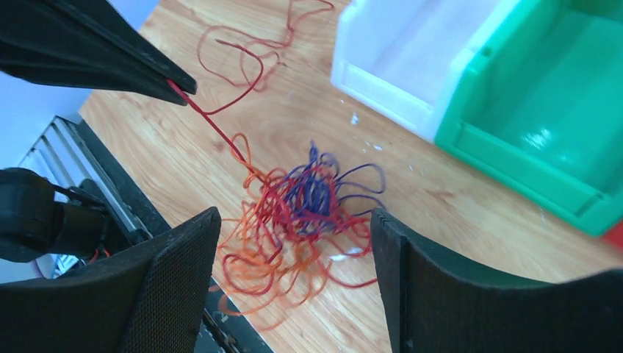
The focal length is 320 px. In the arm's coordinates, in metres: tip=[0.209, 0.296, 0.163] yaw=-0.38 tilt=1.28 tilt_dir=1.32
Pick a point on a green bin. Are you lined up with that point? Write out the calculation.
Green bin: at (529, 111)
Where the gripper would land if lowered straight down: (370, 256)
Error right in the image ≈ 0.143 m
Error up in the image ≈ 0.110 m
Image right, in the arm's axes = (cos(yaw), sin(yaw)) = (cos(-0.38), sin(-0.38)) = (0.929, -0.371)
Image up, in the arm's axes = (-sin(yaw), cos(yaw)) = (0.371, 0.929)
Move = error right × image right + error up × image up = 0.143 × (0.929, -0.371) + 0.110 × (0.371, 0.929) = (0.174, 0.049) m
Target = tip + move = (0.209, 0.296) + (0.174, 0.049) = (0.383, 0.345) m
Length of the move = √(0.174² + 0.049²) = 0.181 m
Lined up (within 0.02 m)? 0.181 ≥ 0.02, so no
